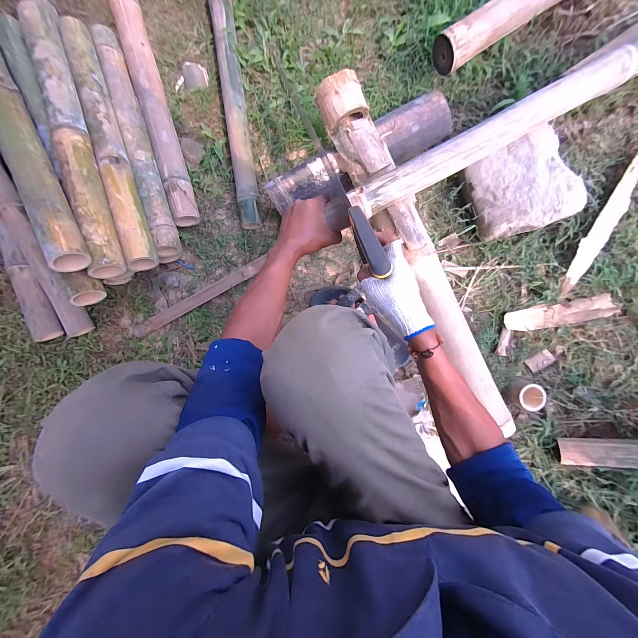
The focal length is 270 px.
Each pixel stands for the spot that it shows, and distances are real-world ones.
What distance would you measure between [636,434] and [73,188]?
1.26 metres

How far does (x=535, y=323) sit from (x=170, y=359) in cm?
91.5

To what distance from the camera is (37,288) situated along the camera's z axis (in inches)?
26.71

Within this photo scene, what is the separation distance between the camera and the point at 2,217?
2.195ft

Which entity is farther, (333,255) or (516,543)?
(333,255)

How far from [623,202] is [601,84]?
23.8 centimetres

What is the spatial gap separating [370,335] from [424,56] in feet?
2.62

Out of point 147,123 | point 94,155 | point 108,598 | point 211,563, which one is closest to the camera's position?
point 108,598

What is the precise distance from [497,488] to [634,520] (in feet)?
1.96

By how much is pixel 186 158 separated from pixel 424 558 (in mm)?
897

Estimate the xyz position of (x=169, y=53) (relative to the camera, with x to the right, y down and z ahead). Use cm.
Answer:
(-40.4, -71.5, 72.9)

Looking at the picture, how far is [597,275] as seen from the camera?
585 millimetres

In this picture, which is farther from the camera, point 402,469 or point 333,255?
point 333,255

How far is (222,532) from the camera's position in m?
0.18

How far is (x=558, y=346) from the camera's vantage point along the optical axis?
632 mm

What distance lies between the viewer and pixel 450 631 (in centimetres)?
15.6

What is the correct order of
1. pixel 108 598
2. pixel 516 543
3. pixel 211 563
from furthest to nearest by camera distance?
pixel 516 543
pixel 211 563
pixel 108 598

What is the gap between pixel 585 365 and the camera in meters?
0.61

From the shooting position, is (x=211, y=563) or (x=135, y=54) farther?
(x=135, y=54)

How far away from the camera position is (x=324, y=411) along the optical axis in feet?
0.71

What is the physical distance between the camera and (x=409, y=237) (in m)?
0.54

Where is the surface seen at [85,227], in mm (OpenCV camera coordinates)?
(-436, -171, 505)

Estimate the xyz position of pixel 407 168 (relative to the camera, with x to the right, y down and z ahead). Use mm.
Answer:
(158, -269, 483)
